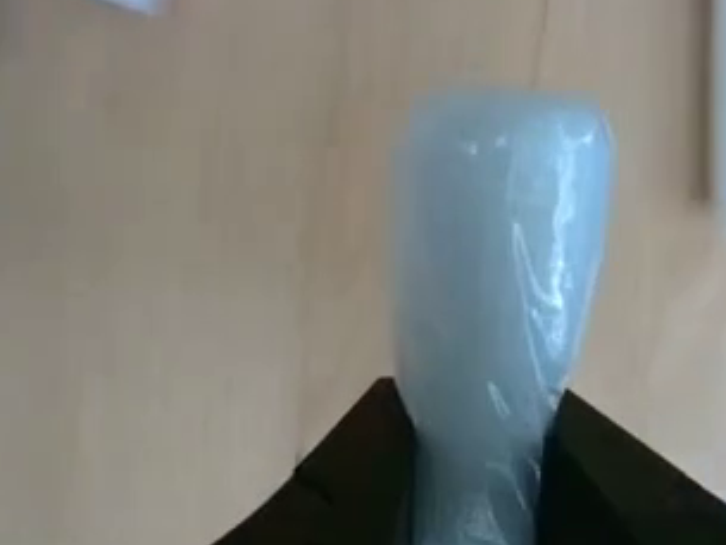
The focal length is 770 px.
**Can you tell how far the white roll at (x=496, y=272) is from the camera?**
80 millimetres

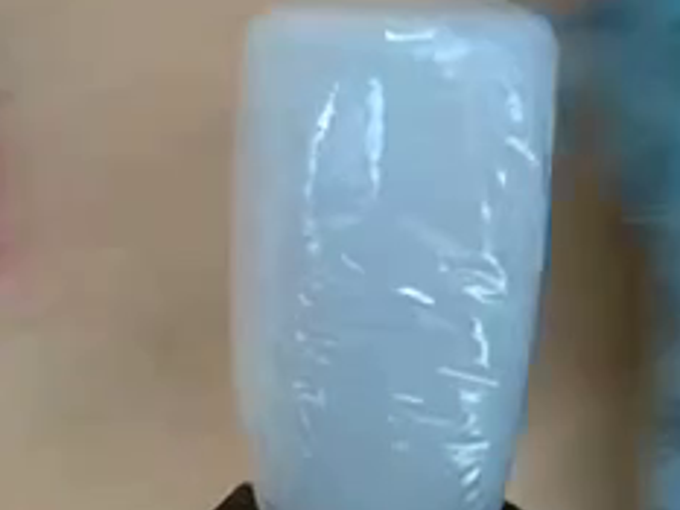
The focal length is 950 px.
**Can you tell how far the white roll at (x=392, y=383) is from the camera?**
79 millimetres

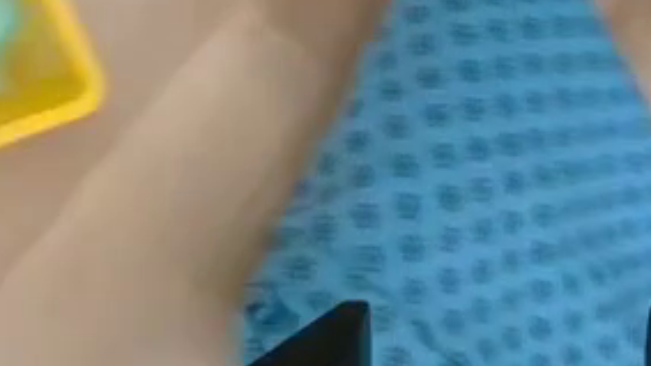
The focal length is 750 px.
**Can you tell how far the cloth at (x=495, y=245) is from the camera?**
295 millimetres

